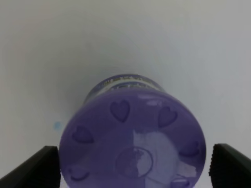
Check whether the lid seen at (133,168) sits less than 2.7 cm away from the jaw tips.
yes
